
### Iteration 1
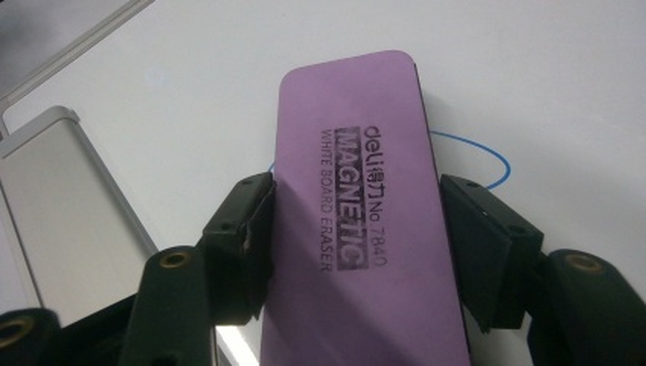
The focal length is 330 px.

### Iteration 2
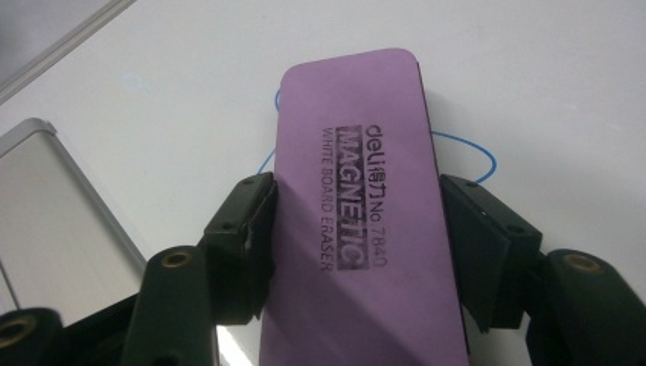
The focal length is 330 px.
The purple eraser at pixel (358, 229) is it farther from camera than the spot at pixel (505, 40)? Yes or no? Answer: No
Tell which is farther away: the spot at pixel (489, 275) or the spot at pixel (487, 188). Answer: spot at pixel (487, 188)
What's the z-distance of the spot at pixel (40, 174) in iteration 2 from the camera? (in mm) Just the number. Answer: 171
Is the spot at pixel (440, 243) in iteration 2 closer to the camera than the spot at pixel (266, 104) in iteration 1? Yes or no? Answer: Yes
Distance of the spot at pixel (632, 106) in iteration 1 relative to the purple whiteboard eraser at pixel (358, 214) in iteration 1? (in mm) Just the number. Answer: 117
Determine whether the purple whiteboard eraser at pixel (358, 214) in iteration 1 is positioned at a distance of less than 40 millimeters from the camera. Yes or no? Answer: No
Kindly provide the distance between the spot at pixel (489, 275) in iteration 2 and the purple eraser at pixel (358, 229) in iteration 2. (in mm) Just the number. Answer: 30
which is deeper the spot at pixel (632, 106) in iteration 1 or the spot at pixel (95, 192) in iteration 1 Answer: spot at pixel (95, 192) in iteration 1
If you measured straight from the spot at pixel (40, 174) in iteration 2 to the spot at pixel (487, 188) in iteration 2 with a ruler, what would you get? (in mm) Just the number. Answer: 213
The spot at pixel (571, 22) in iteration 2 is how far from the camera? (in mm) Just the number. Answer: 143
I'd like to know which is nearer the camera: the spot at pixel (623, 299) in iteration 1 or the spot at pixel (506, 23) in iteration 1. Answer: spot at pixel (623, 299) in iteration 1
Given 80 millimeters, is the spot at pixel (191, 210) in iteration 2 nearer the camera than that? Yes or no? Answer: No
